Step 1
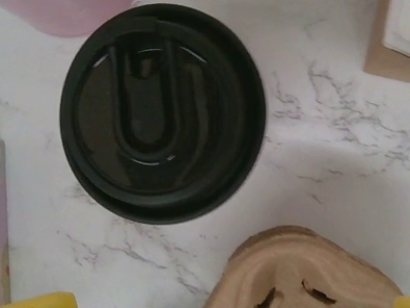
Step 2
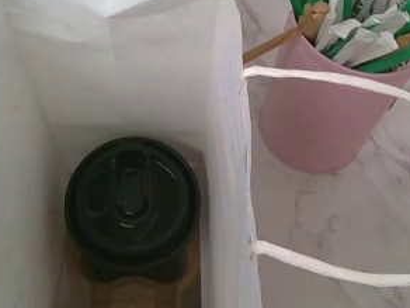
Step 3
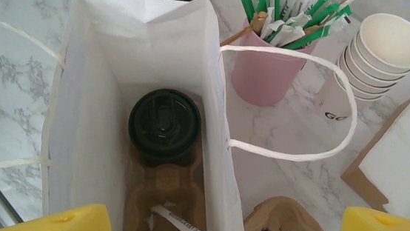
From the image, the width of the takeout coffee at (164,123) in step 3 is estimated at 8.6 cm.
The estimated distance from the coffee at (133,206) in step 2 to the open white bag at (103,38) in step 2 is 11.1 cm.
